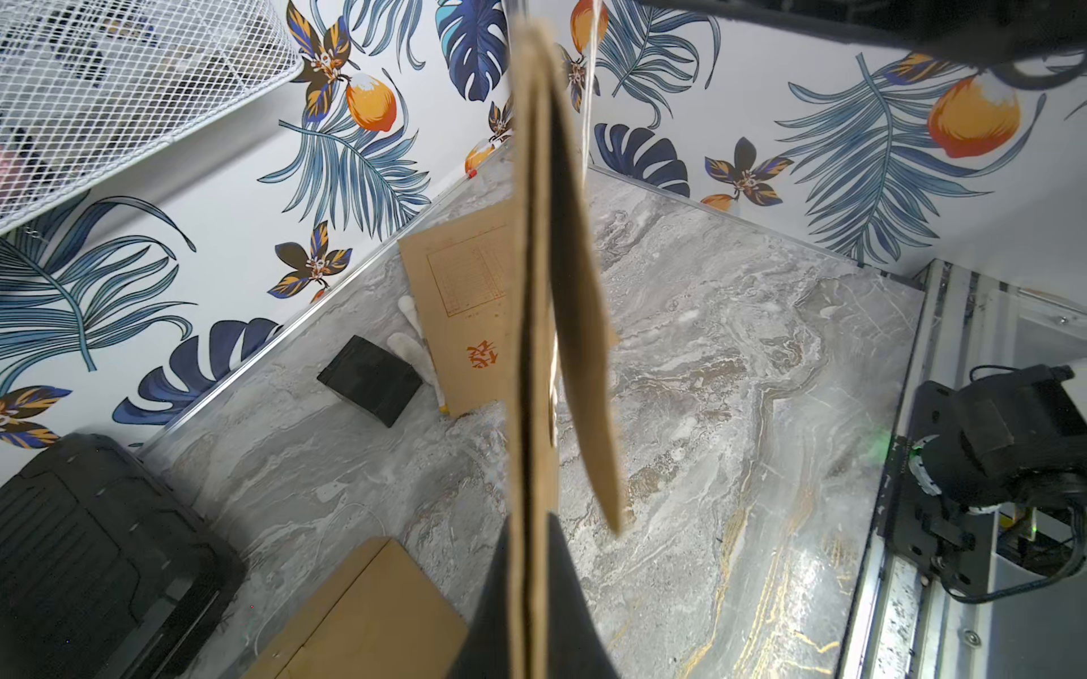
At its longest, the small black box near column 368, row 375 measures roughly 11 centimeters.
